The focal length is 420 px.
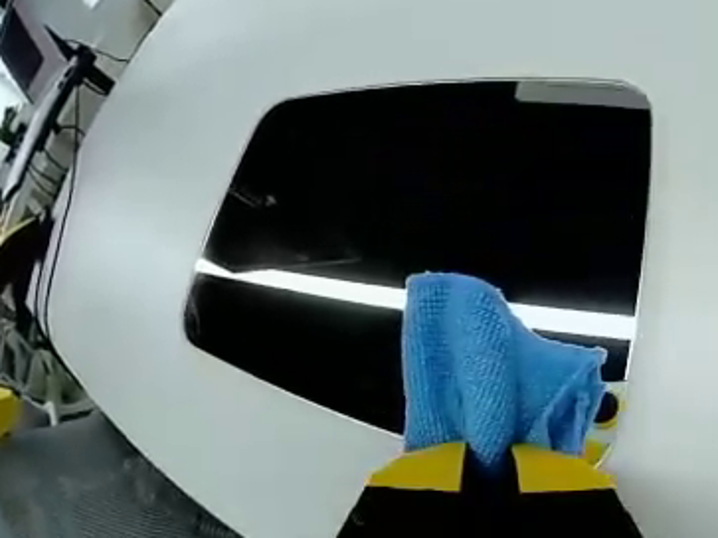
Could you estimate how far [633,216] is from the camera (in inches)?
4.62

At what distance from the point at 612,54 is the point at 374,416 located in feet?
0.621

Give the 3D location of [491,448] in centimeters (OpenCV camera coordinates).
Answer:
(3.2, 4.6, 9.5)

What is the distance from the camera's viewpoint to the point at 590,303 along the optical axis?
0.117m

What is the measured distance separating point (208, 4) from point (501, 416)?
2.100 ft

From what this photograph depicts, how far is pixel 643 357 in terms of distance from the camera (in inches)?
4.20

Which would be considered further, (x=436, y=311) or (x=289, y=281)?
(x=289, y=281)

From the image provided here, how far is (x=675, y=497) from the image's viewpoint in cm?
8.7

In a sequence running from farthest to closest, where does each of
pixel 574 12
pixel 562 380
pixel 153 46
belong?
pixel 153 46 > pixel 574 12 > pixel 562 380

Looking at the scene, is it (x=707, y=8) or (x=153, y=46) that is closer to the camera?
(x=707, y=8)

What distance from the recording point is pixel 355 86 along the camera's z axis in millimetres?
225

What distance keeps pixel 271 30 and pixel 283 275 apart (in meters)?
0.254

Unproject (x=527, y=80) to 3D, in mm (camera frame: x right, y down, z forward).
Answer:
(72, -86, 162)

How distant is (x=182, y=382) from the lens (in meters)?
0.219

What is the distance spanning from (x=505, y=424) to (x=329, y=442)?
0.084 meters

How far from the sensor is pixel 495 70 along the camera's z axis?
0.177 m

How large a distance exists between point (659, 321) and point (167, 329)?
258 millimetres

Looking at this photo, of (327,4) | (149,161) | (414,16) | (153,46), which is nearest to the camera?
(414,16)

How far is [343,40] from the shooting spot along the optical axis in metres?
0.255

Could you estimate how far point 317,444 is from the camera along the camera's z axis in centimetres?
16.1

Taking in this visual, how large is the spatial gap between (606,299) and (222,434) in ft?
0.598

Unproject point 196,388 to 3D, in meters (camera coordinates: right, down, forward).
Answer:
(-0.092, 0.064, 0.211)

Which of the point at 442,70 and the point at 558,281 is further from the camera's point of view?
the point at 442,70
